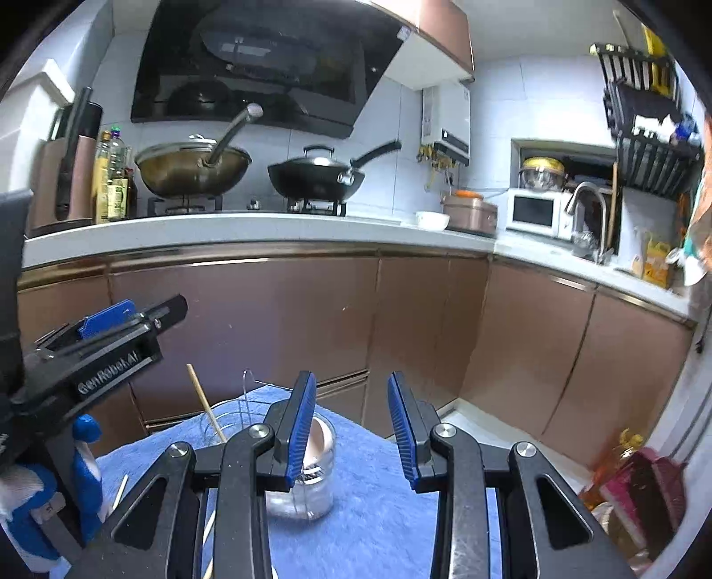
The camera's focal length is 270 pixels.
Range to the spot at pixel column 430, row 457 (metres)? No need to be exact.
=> The camera is 0.07 metres from the spot at pixel column 430, row 457.
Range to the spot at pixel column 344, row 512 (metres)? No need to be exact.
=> The camera is 0.28 metres from the spot at pixel column 344, row 512.
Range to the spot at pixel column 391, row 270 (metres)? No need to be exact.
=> The camera is 0.67 metres from the spot at pixel column 391, row 270.
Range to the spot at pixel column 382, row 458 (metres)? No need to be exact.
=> The camera is 0.38 metres from the spot at pixel column 382, row 458.
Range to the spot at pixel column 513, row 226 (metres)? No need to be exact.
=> The camera is 1.31 metres from the spot at pixel column 513, row 226.
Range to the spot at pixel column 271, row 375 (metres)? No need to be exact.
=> The camera is 0.55 metres from the spot at pixel column 271, row 375.
